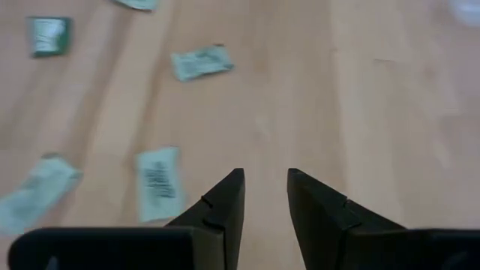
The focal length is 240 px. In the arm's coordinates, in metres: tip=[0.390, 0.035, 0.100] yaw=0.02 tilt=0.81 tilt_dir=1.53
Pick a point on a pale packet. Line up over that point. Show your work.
Pale packet: at (160, 182)
Going straight down, the gripper lands at: (246, 211)
Error right in the picture ~ -0.074 m
Error up in the picture ~ 0.021 m
Picture right, in the arm's axes = (cos(yaw), sin(yaw)) = (cos(0.02), sin(0.02)) = (1.000, 0.020)
Picture up, in the arm's axes = (-sin(yaw), cos(yaw)) = (-0.020, 1.000)
Move = error right * picture right + error up * picture up = -0.074 * (1.000, 0.020) + 0.021 * (-0.020, 1.000) = (-0.074, 0.020) m
Target = tip + move = (0.390, 0.035) + (-0.074, 0.020) = (0.316, 0.055) m
Length of the move = sqrt((-0.074)**2 + 0.020**2) = 0.077 m
Lined up before the move (within 0.02 m)? 0.077 >= 0.02, so no
